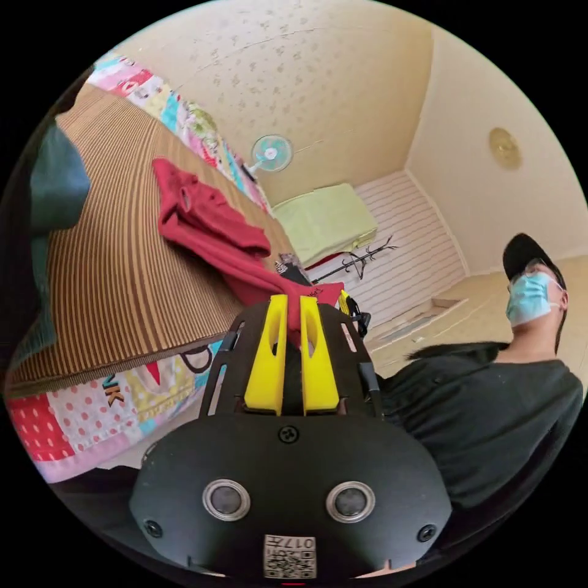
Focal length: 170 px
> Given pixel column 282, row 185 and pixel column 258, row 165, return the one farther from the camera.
pixel column 282, row 185
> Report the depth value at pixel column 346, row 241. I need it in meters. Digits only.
2.57
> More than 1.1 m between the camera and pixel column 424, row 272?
Yep
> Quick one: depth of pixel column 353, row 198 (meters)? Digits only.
2.47
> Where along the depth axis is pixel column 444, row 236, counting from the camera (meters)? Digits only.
2.40
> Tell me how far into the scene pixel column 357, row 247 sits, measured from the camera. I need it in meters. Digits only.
2.82
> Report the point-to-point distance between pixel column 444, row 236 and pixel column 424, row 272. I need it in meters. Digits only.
0.89
